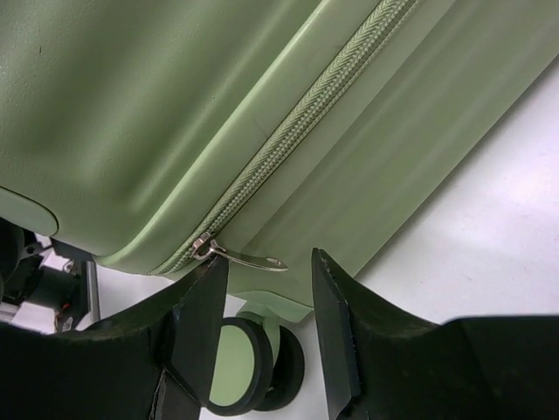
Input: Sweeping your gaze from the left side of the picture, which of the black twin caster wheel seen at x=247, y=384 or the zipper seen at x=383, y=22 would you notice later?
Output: the zipper
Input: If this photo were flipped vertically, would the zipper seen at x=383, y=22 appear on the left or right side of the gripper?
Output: right
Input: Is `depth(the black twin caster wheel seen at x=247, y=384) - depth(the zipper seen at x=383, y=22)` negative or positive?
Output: positive
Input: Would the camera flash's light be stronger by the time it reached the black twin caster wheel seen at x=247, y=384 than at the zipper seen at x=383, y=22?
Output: no
